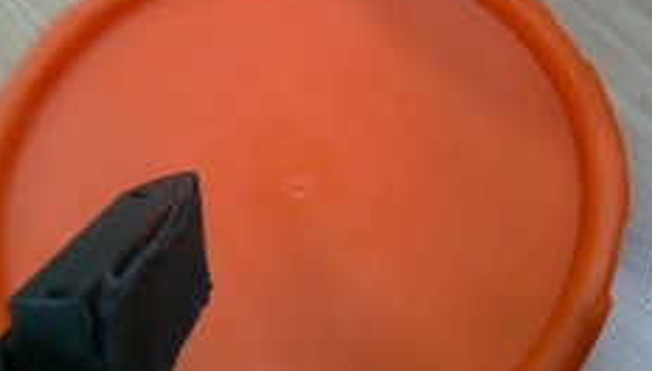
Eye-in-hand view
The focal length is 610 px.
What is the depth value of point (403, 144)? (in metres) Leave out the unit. 0.152
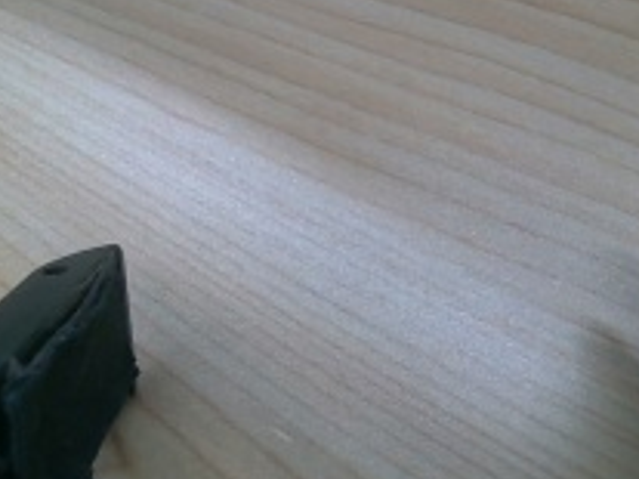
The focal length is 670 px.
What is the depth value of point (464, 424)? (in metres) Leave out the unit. 0.101
